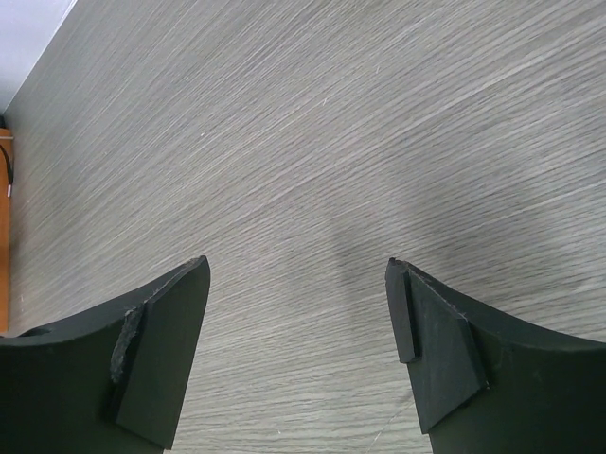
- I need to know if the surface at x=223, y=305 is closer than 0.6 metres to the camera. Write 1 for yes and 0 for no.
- 1
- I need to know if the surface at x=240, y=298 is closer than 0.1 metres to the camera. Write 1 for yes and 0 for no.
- 0
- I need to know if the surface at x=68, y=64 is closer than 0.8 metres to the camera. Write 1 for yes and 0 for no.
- 1
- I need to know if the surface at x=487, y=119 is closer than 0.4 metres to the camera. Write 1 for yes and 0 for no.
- 1
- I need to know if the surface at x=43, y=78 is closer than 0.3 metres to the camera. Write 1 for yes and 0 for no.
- 0
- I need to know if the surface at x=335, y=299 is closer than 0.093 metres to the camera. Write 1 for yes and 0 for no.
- 0
